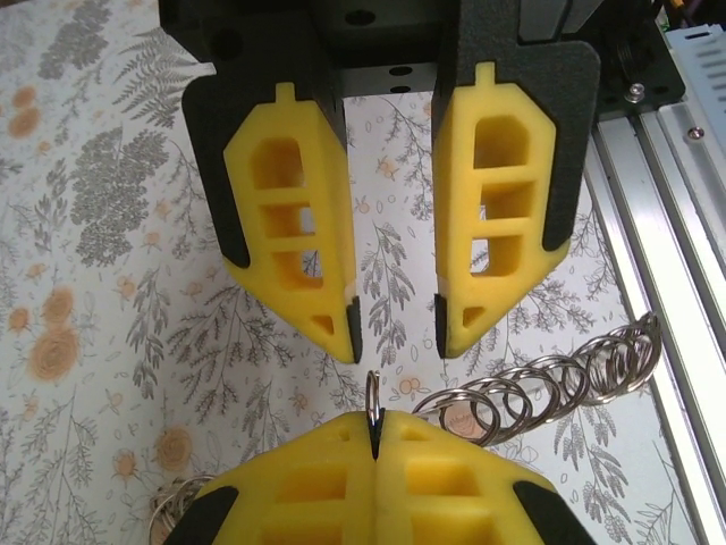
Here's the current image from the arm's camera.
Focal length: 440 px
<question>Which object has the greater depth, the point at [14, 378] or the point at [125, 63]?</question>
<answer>the point at [125, 63]</answer>
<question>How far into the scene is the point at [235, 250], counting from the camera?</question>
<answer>roughly 3.8 inches</answer>
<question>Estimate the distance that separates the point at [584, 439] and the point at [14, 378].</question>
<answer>roughly 16.9 inches</answer>
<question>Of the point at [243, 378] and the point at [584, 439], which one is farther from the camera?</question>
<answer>the point at [243, 378]</answer>
